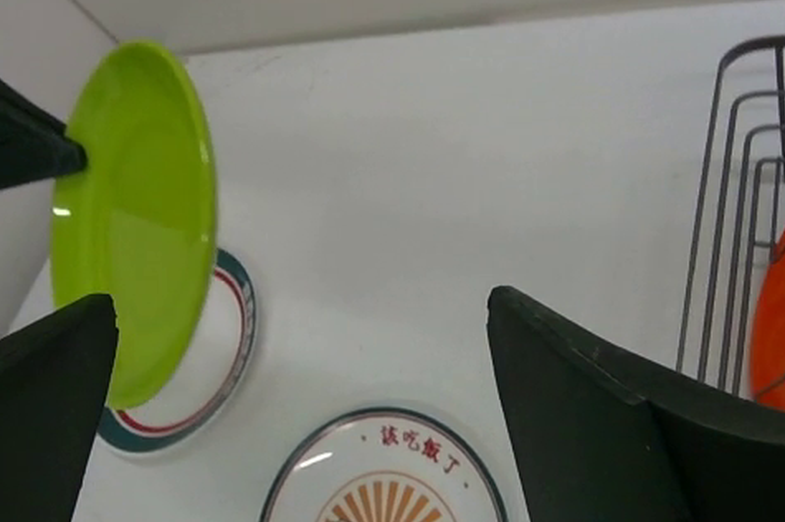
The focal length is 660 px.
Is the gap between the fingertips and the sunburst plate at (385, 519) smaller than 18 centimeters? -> no
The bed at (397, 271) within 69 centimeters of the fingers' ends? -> not visible
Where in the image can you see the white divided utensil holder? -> not visible
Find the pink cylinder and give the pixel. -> pink cylinder not visible
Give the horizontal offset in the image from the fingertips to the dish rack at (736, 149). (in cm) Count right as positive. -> 29.1
